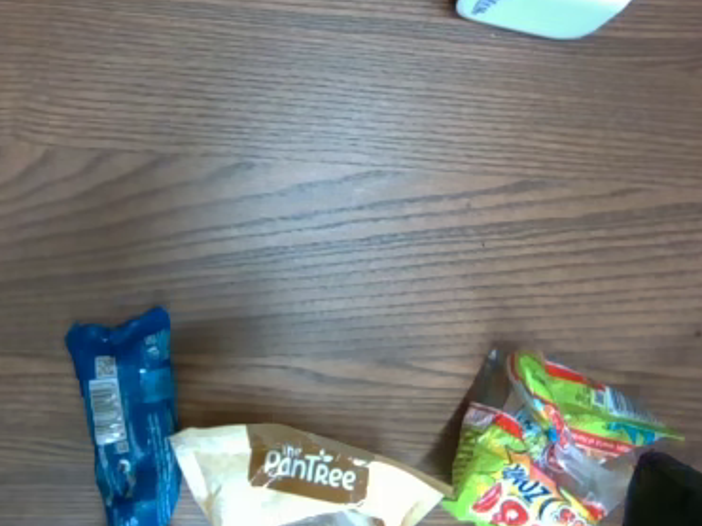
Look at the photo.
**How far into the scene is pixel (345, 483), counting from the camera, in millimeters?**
343 mm

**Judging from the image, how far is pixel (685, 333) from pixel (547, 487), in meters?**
0.157 m

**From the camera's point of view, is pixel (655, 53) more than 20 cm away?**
yes

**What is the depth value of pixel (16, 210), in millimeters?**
342 mm

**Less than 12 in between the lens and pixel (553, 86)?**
no

